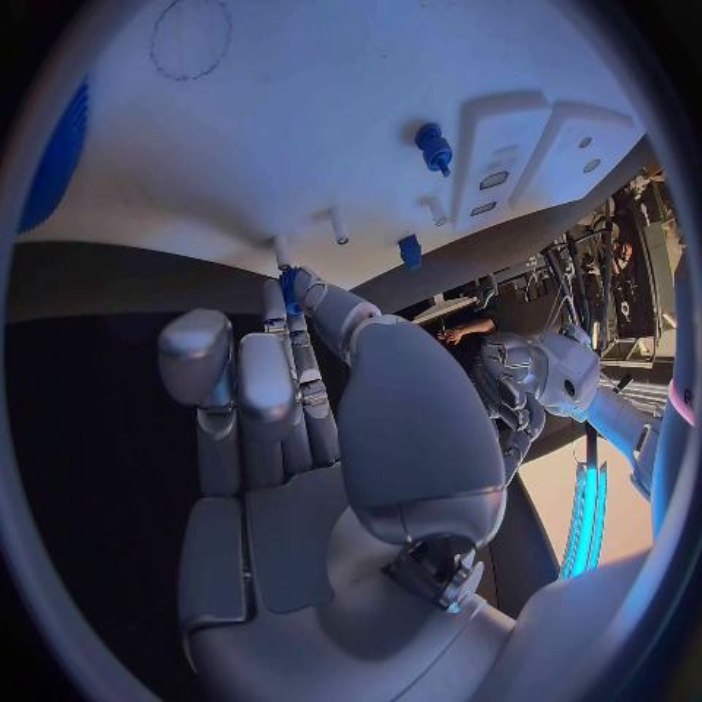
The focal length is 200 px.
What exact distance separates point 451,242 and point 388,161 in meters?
0.164

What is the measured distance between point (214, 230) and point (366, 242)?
0.120 meters

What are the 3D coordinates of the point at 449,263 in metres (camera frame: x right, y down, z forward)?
(0.176, -0.117, 0.294)

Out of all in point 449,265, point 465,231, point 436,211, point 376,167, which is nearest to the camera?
point 376,167

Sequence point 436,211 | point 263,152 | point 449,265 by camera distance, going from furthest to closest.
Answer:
point 449,265 > point 436,211 > point 263,152

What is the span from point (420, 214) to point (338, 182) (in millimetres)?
82

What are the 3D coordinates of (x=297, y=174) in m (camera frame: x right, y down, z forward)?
(-0.023, -0.066, 0.077)

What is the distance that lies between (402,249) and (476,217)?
75 millimetres

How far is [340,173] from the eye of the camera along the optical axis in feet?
0.278

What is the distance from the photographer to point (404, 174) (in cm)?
9.5

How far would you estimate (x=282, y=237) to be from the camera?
0.115m

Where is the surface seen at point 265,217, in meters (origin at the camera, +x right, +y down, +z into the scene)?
(-0.045, -0.060, 0.095)

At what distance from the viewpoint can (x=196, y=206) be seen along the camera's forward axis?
0.220ft

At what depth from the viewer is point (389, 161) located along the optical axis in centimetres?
8.4

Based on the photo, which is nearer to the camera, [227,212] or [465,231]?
[227,212]

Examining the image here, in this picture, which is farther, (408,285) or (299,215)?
(408,285)

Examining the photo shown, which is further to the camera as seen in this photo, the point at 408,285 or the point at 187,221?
the point at 408,285

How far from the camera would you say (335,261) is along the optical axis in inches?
6.98

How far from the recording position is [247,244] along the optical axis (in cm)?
11.0

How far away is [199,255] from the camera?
0.097 m

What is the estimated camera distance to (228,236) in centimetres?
9.6

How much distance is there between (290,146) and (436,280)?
0.380 m

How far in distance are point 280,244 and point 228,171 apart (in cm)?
5.4
